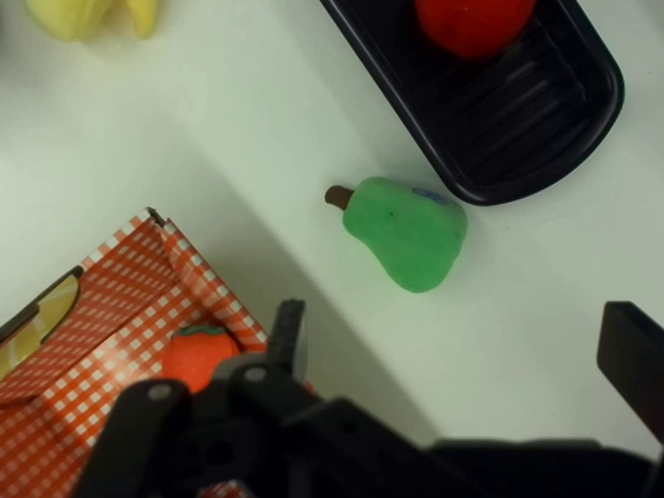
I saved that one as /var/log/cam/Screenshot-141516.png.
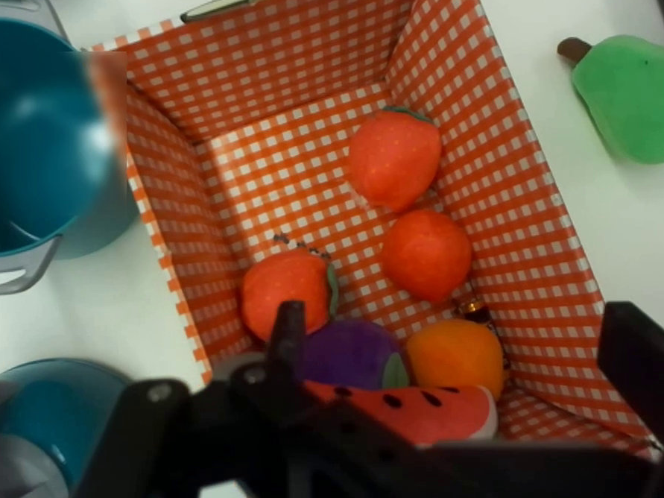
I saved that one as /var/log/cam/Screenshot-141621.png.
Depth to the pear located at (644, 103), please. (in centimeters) Along the camera's viewing axis, the pear located at (644, 103) is 30.4 centimetres out.
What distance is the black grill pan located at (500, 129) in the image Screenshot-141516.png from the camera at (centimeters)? The distance between the lens and the black grill pan located at (500, 129) in the image Screenshot-141516.png is 40.0 centimetres.
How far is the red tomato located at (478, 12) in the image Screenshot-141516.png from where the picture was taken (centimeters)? From the lens, the red tomato located at (478, 12) in the image Screenshot-141516.png is about 33.7 centimetres away.
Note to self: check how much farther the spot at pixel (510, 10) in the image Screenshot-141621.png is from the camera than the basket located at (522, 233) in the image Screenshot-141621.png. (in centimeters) Relative to the camera, the spot at pixel (510, 10) in the image Screenshot-141621.png is deeper than the basket located at (522, 233) in the image Screenshot-141621.png by 8.2 centimetres.
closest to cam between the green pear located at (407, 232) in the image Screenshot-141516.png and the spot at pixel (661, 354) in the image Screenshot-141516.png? Of the green pear located at (407, 232) in the image Screenshot-141516.png and the spot at pixel (661, 354) in the image Screenshot-141516.png, the one in front from the camera's view is the spot at pixel (661, 354) in the image Screenshot-141516.png.
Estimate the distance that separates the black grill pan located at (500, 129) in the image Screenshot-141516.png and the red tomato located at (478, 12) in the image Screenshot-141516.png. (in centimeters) The real-world distance between the black grill pan located at (500, 129) in the image Screenshot-141516.png and the red tomato located at (478, 12) in the image Screenshot-141516.png is approximately 9.3 centimetres.
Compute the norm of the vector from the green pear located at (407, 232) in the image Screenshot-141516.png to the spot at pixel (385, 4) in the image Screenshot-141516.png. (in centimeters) The green pear located at (407, 232) in the image Screenshot-141516.png and the spot at pixel (385, 4) in the image Screenshot-141516.png sit about 17.2 centimetres from each other.
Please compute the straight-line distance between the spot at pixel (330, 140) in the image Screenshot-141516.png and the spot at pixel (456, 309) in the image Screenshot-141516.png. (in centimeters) The actual distance between the spot at pixel (330, 140) in the image Screenshot-141516.png and the spot at pixel (456, 309) in the image Screenshot-141516.png is close to 15.4 centimetres.
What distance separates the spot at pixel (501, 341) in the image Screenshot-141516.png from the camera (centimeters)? Seen from the camera, the spot at pixel (501, 341) in the image Screenshot-141516.png lies at a depth of 40.5 centimetres.
